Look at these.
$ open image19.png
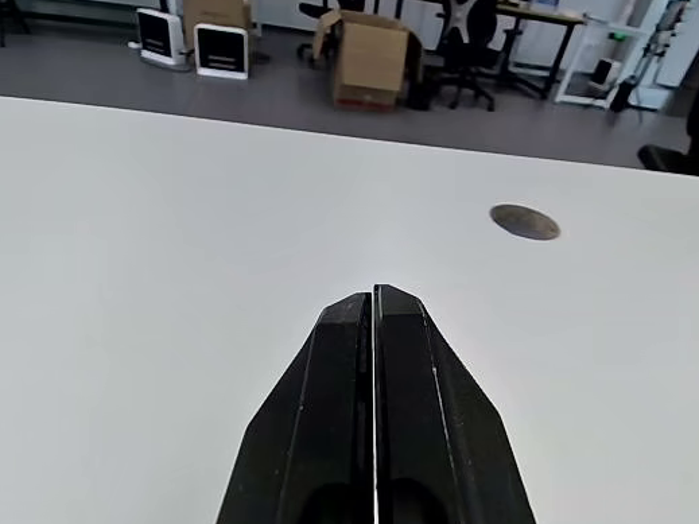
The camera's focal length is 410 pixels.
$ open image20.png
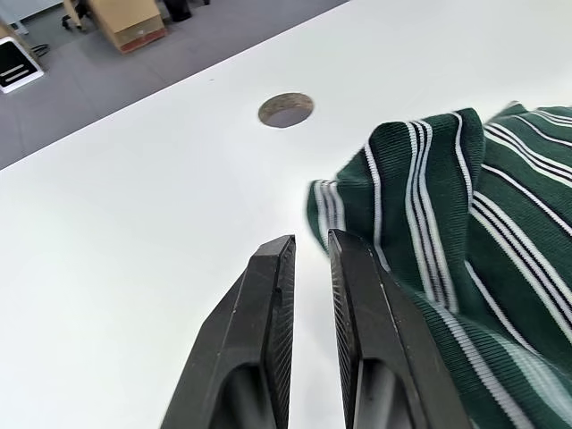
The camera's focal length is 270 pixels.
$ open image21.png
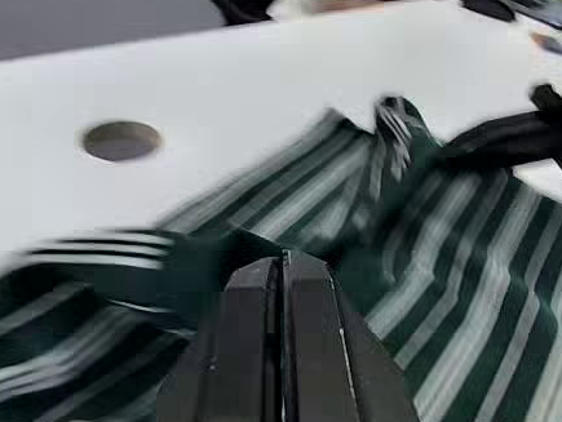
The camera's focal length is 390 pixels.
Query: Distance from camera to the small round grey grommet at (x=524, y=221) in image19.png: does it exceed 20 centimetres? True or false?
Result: True
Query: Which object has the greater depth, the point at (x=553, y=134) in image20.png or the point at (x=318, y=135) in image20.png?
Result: The point at (x=318, y=135) in image20.png is the farther one.
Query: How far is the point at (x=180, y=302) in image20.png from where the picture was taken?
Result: Roughly 19.0 centimetres from the viewpoint.
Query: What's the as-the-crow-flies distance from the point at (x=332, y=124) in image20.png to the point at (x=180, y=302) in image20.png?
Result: That's roughly 21.7 centimetres.
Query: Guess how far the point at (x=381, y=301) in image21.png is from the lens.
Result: Around 21.4 centimetres.
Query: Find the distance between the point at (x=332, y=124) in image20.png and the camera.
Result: Its depth is about 27.7 centimetres.
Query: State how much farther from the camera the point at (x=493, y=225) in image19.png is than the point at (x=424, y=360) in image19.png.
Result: Just about 30.2 centimetres.
